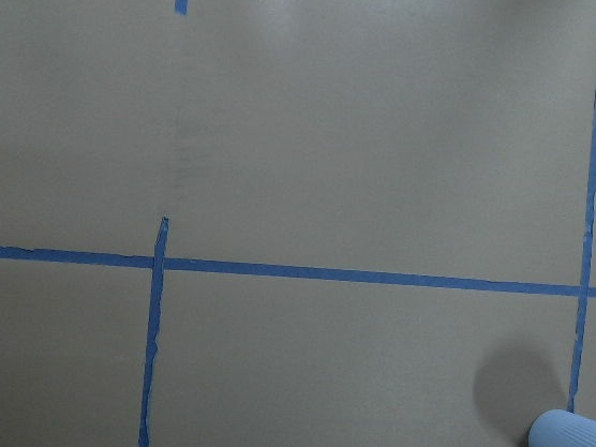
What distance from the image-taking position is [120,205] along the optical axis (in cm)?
40.4

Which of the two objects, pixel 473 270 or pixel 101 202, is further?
pixel 473 270

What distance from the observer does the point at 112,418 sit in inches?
16.00

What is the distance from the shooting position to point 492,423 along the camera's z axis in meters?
0.47

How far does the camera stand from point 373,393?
1.479 feet

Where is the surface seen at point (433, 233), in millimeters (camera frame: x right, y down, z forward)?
(124, 9, 459)

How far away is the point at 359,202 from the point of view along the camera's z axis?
44.5 centimetres

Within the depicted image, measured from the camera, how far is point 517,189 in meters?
0.47

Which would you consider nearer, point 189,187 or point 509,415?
point 189,187

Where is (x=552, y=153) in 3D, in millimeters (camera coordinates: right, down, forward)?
(242, -66, 481)

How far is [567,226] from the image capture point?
486 millimetres

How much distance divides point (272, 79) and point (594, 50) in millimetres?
317

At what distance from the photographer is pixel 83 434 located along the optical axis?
0.40m

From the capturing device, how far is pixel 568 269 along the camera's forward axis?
0.49 m

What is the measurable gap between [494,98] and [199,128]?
27.2 centimetres

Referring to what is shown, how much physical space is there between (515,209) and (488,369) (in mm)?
152

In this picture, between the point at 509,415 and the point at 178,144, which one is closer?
the point at 178,144

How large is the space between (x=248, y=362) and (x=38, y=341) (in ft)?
0.56

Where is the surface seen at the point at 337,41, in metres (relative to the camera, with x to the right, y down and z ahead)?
(0.034, -0.159, 0.437)

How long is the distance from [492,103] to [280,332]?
28.7 centimetres

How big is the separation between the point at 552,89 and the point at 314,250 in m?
0.28
